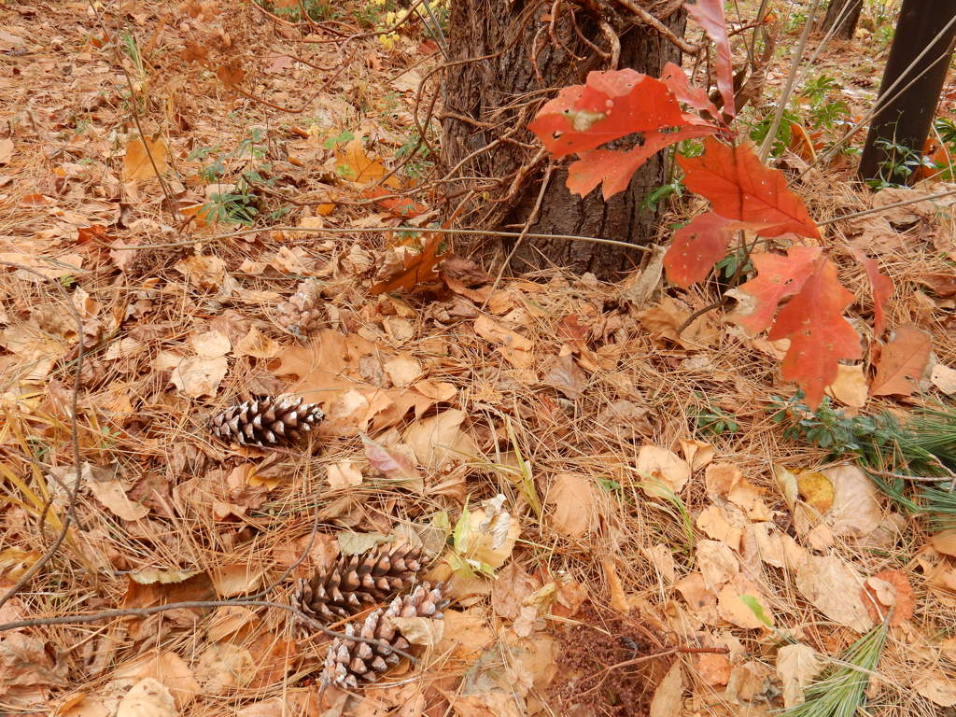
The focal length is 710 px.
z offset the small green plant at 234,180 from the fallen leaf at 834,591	45.0 centimetres
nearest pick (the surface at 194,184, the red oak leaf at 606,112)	The red oak leaf at 606,112
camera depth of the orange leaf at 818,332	56.0 centimetres
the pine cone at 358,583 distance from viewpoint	58.3 centimetres
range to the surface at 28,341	75.3 centimetres
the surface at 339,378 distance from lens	74.7 centimetres
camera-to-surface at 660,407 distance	74.4 centimetres
